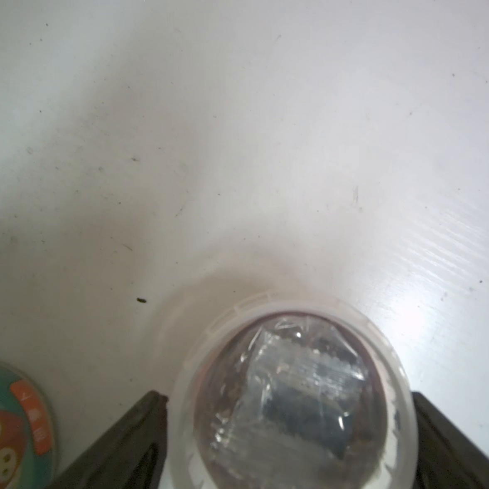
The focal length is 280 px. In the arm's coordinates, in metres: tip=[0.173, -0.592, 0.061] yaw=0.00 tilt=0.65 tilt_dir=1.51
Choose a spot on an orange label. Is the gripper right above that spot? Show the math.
Orange label: pixel (29, 400)
Going straight down, the gripper lands at: (281, 375)
Gap right in the image: about -0.112 m
Gap up in the image: about -0.007 m
Image right, in the arm's axes = (cos(yaw), sin(yaw)) = (cos(0.00), sin(0.00)) = (1.000, 0.000)
Image up, in the arm's axes = (-sin(yaw), cos(yaw)) = (0.000, 1.000)
Move = gap right * image right + gap up * image up = -0.112 * (1.000, 0.000) + (-0.007) * (0.000, 1.000) = (-0.112, -0.007) m
New position = tip + move = (0.173, -0.592) + (-0.112, -0.007) = (0.061, -0.599) m
Distance to move = sqrt((-0.112)^2 + (-0.007)^2) = 0.112 m
Lined up (within 0.02 m)? 0.112 >= 0.02, so no
